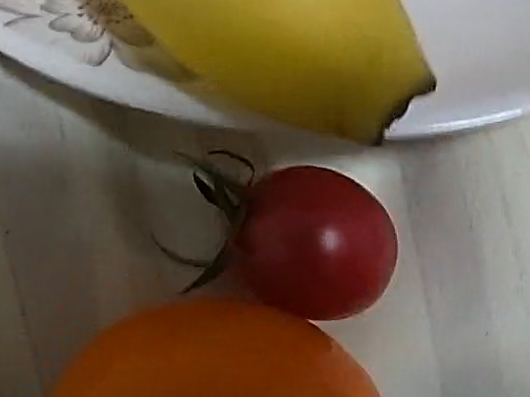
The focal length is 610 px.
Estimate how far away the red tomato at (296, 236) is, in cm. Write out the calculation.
Physical size: about 2.7 cm
Edges: (244, 218), (394, 271)
Apparent size = sqrt((394 - 244)^2 + (271 - 218)^2) = 159 px
Depth = focal length * physical size / apparent size = 610 * 2.7 / 159 = 10.4 cm
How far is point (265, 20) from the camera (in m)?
0.08
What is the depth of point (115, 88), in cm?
9.1
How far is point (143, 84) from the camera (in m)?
0.09
